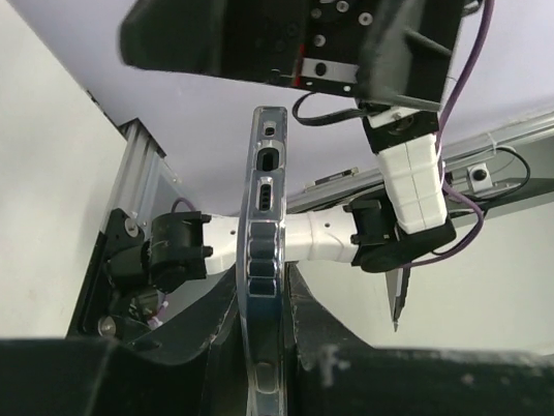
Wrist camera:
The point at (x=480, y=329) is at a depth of 2258 millimetres.
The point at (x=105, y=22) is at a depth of 604 millimetres.
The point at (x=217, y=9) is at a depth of 179 millimetres.
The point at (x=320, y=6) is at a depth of 190 millimetres.
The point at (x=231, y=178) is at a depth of 846 millimetres.
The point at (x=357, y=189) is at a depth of 809 millimetres.
